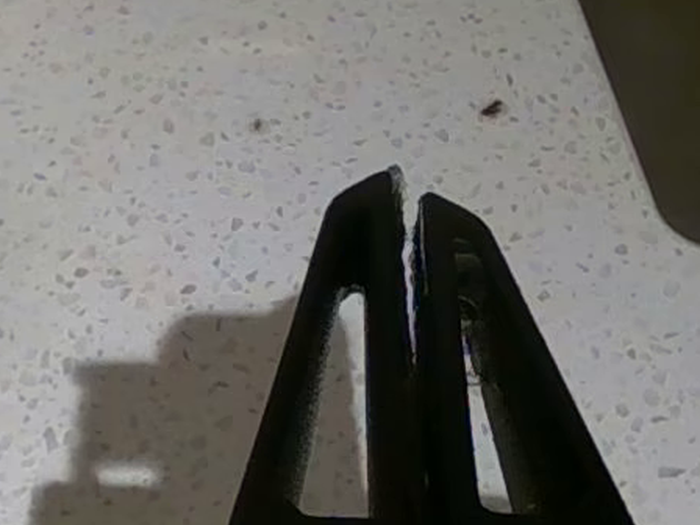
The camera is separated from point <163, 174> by 30.7 centimetres.
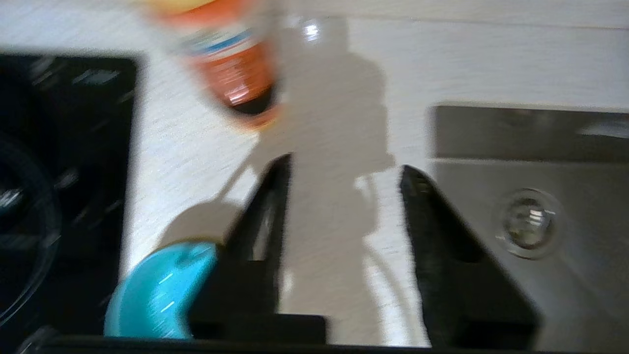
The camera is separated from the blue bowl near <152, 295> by 26.8 centimetres.
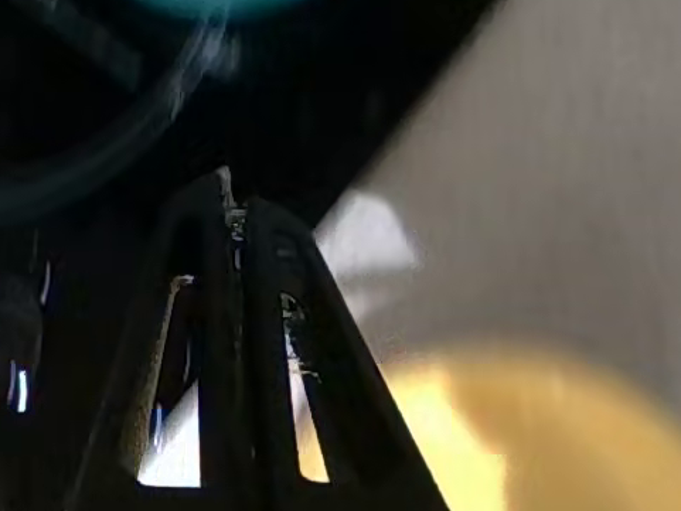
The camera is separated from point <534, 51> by 31.3 centimetres.
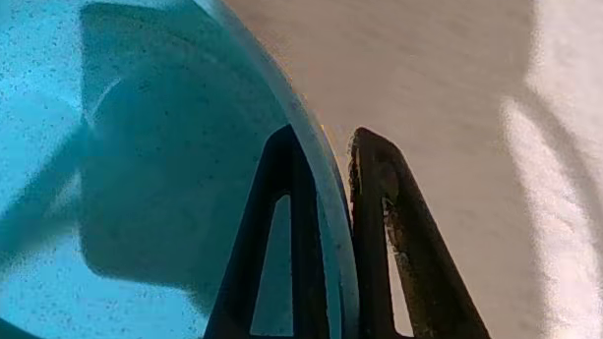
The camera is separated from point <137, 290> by 18.8 centimetres.
